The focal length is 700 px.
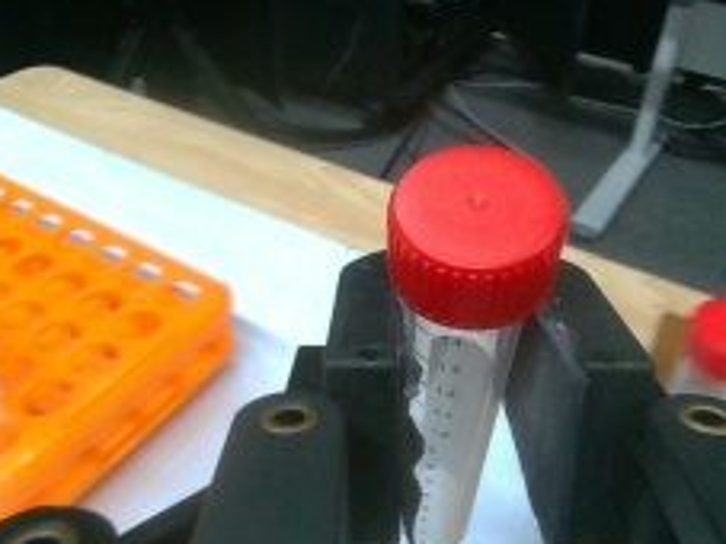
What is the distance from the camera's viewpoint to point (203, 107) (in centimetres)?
164.0

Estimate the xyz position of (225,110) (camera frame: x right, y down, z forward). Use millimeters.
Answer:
(-319, -377, 1637)

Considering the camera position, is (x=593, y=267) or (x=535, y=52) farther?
(x=535, y=52)

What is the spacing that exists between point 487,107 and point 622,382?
1.903m

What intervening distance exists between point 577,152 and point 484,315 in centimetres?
175.4

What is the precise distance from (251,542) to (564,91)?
5.465 feet

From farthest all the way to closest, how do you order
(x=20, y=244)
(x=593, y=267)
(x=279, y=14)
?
(x=279, y=14) > (x=593, y=267) > (x=20, y=244)

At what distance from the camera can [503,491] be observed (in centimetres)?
28.2

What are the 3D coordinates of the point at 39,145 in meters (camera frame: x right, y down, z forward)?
(-0.222, -0.087, 0.486)

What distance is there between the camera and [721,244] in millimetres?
1422

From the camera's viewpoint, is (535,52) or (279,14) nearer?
(279,14)

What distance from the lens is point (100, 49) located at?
60.45 inches

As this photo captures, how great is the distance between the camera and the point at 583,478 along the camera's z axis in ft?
0.244

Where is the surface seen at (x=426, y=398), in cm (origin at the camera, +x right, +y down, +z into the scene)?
(0.8, 1.6, 8.8)

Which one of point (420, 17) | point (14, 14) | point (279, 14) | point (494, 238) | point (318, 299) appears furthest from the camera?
point (420, 17)

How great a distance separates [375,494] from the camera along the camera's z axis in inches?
3.15

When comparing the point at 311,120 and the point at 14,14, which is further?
the point at 311,120

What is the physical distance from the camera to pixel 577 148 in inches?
67.99

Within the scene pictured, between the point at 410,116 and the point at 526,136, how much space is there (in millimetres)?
301

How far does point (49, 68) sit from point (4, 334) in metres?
0.424

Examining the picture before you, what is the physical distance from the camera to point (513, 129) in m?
1.801

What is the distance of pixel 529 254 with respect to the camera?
68mm

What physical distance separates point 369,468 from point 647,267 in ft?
4.641
